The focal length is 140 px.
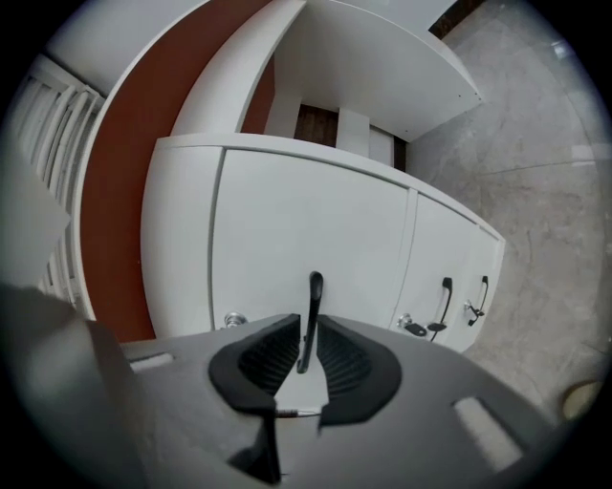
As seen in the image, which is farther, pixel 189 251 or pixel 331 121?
pixel 331 121

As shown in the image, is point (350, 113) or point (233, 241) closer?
point (233, 241)

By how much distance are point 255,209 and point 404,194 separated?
0.145 metres

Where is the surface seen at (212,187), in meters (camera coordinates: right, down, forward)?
(-0.075, -0.043, 0.098)

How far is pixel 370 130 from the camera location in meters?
0.621

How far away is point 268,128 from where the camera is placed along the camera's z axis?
21.71 inches

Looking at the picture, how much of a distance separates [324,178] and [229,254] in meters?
0.100

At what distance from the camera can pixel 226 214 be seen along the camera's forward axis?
0.344ft

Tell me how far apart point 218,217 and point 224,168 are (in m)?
0.040

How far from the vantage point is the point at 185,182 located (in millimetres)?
94

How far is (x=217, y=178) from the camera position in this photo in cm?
9.9

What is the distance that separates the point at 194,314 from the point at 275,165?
0.152 meters

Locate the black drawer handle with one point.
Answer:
(313, 286)

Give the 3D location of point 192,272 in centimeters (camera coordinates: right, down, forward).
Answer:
(-9.7, 2.6, 10.3)

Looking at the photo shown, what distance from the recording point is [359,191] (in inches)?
4.72

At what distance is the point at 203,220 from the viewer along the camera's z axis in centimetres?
10.0

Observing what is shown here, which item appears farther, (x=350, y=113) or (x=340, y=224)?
(x=350, y=113)

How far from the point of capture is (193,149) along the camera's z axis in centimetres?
9.1
